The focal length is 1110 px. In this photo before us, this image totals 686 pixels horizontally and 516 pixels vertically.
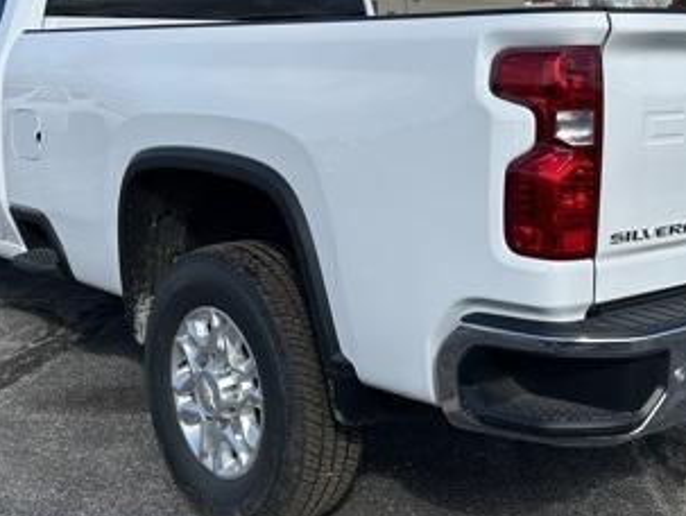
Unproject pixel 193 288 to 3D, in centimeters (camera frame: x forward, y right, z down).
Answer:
(344, -46, 9)

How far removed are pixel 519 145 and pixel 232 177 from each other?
109 cm

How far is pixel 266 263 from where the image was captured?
3266mm

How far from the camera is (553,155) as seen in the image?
249cm

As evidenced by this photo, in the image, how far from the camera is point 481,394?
2686 millimetres

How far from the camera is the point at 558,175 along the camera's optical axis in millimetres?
2485

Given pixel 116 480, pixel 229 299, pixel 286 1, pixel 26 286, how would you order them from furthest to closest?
pixel 26 286 > pixel 286 1 > pixel 116 480 > pixel 229 299

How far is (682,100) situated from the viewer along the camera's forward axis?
266cm

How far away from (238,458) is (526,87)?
61.8 inches

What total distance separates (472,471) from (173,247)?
1.32 metres

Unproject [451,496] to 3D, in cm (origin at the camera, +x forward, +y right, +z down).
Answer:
(378, 36, 80)

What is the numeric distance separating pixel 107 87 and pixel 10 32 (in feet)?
3.10

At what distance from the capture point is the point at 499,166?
250 centimetres

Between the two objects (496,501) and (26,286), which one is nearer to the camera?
(496,501)

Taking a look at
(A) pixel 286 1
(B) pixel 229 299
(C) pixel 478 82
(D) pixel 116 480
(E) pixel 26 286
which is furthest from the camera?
(E) pixel 26 286

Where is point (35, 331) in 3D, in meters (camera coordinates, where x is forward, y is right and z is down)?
(5.69, -1.56, 0.37)

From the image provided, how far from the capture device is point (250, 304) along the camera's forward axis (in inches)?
126

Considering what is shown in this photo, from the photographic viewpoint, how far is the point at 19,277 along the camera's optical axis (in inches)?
267

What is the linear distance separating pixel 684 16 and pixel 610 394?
916 millimetres

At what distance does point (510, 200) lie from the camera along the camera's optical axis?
2510mm

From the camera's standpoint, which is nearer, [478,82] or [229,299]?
[478,82]

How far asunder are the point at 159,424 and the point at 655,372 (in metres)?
1.80

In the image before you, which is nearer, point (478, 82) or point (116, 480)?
point (478, 82)
